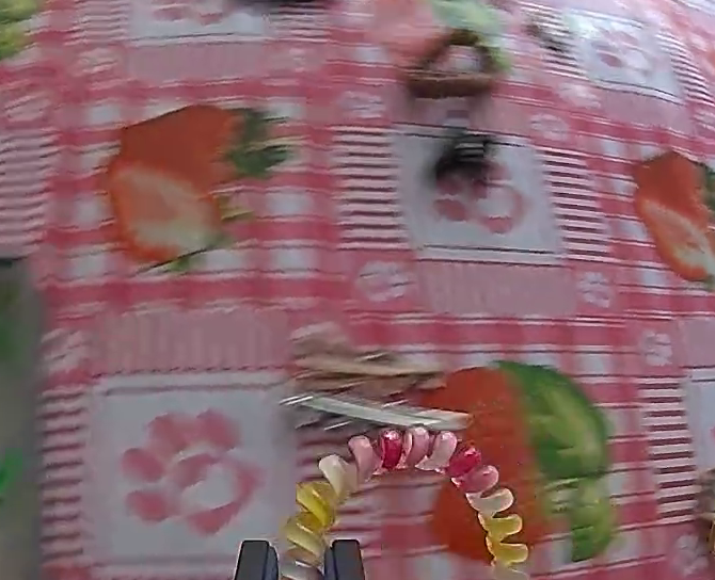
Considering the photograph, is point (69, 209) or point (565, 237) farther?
point (565, 237)

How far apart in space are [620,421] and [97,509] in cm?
21.3

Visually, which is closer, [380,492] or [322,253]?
[380,492]

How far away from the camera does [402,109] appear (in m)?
0.313

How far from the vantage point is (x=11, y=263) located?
0.206 m

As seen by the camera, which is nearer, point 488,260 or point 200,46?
point 488,260

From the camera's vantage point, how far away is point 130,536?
0.669ft

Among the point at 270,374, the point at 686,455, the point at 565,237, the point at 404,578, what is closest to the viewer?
the point at 404,578

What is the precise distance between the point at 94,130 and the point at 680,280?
0.944 ft

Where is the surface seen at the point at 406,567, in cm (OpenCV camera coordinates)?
(1.8, 9.8, 21.9)

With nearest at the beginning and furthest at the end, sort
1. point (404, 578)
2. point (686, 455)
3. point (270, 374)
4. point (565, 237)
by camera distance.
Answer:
point (404, 578) → point (270, 374) → point (686, 455) → point (565, 237)

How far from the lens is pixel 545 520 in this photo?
0.777 ft

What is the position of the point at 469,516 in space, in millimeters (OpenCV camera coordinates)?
(42, 83, 232)

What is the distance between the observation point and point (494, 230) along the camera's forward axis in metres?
0.291

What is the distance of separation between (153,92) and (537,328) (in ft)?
0.666

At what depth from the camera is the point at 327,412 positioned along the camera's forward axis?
237 millimetres

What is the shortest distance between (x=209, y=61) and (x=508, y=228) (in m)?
0.162

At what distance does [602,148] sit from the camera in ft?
1.093

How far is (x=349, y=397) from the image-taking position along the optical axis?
0.793ft

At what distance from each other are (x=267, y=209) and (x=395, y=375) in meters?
0.087

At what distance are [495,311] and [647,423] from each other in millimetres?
84

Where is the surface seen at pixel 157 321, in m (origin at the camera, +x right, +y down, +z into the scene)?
(-0.075, 0.011, 0.241)

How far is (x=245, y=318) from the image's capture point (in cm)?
24.8
